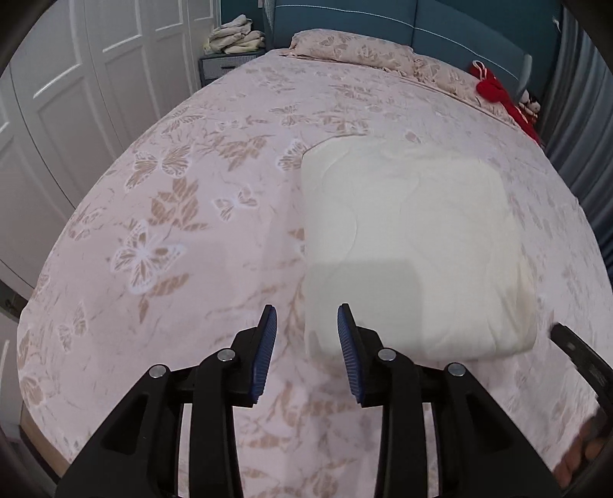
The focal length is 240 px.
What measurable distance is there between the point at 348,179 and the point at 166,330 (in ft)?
0.826

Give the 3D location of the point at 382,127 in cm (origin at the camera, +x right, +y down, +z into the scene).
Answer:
(18.2, -29.0, 49.2)

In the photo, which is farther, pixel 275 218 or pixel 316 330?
pixel 275 218

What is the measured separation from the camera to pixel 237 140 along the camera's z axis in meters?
0.412

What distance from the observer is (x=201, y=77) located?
4.082 feet

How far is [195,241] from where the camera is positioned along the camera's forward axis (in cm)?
28.1

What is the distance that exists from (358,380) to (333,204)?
177 mm

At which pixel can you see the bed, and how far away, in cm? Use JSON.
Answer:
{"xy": [184, 238], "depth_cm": 28.2}

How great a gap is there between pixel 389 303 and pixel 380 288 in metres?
0.014

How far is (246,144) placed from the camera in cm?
40.4

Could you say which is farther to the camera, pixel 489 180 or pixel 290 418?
pixel 489 180

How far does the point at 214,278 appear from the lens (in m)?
0.256

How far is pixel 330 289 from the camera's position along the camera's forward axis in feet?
0.578

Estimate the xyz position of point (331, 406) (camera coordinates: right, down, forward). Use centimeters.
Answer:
(2.4, 15.1, 19.0)

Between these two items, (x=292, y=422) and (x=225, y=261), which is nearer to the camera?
(x=292, y=422)

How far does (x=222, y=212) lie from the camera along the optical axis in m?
0.310

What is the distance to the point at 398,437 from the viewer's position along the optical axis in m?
0.038

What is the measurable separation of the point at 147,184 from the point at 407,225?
0.397m

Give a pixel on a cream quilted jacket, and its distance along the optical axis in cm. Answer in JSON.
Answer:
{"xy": [410, 245], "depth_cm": 18.0}
